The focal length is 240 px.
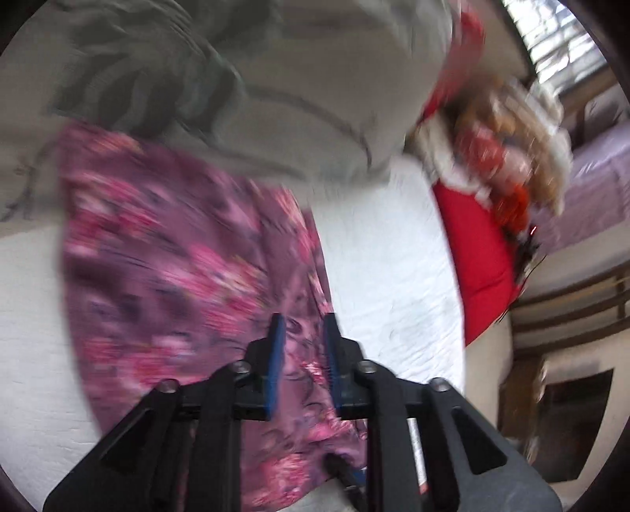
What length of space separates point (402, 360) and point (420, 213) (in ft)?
0.716

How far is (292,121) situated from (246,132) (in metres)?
0.043

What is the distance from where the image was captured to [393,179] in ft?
1.099

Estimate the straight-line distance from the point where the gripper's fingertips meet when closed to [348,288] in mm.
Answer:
115

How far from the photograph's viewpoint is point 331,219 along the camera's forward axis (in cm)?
25.4

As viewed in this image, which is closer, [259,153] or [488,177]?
[259,153]

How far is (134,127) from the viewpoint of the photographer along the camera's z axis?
13.1 cm

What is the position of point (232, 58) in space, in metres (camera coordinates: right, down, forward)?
(-0.055, -0.148, 0.128)

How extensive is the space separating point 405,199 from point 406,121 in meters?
0.130

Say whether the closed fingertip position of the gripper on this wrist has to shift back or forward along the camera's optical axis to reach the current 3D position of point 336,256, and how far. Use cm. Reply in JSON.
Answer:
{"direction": "forward", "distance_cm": 11.2}

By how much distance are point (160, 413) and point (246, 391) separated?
30 mm

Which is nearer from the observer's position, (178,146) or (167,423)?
(167,423)

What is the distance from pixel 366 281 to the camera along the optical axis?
250 millimetres

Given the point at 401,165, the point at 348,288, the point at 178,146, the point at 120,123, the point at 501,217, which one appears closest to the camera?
the point at 120,123

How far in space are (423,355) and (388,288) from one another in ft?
0.330

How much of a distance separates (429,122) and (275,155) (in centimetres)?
51.7

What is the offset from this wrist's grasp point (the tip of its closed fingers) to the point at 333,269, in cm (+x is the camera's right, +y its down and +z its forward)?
(2.6, -2.3, 10.5)

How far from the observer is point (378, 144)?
0.812 ft

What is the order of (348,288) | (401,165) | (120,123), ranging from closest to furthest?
(120,123), (348,288), (401,165)

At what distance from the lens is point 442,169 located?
0.466m

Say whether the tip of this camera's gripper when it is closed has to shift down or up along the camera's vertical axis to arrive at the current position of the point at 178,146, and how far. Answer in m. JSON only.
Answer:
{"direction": "up", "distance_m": 0.127}

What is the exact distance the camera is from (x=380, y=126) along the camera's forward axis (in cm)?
22.6

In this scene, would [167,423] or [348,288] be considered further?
[348,288]

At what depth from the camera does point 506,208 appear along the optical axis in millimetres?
495

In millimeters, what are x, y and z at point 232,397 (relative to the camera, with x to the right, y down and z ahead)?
(-22, 42, 62)

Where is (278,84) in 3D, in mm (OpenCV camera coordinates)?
(-23, -142, 160)

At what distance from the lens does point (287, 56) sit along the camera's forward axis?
14.1 cm
